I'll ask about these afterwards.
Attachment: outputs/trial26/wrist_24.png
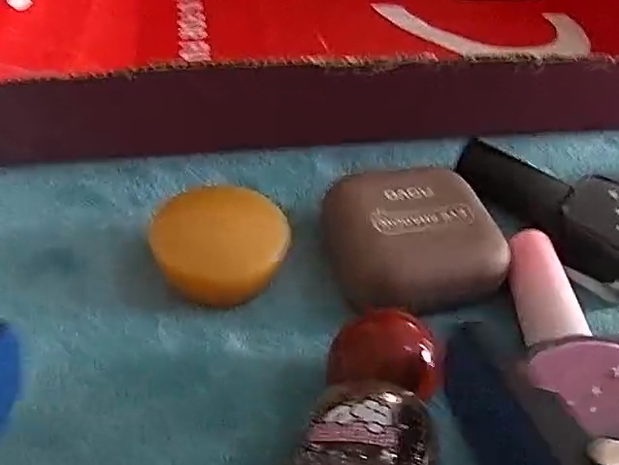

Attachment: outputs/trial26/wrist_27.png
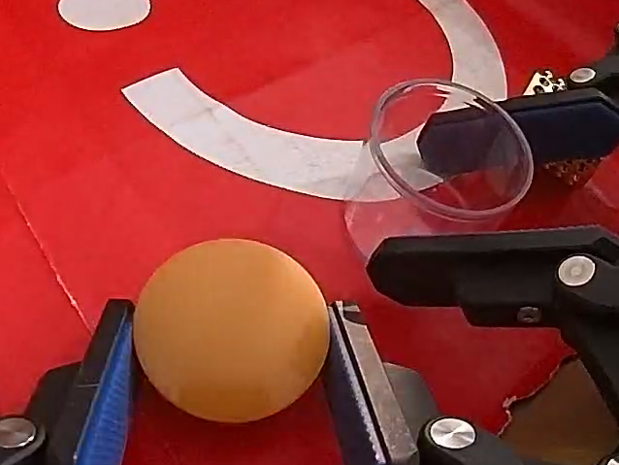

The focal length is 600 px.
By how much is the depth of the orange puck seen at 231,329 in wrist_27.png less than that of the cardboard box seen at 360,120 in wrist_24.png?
9.8 cm

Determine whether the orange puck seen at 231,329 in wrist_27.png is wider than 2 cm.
yes

